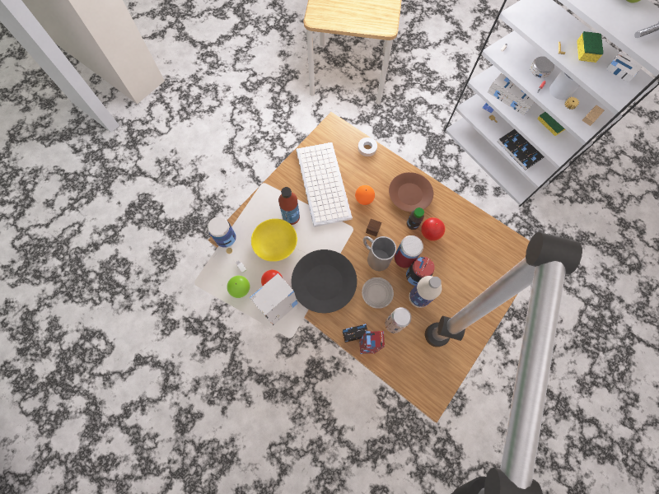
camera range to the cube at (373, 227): 124 cm
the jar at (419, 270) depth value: 112 cm
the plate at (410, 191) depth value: 132 cm
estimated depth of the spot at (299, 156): 135 cm
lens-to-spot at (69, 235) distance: 191 cm
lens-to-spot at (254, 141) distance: 211 cm
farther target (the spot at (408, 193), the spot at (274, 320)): the spot at (408, 193)
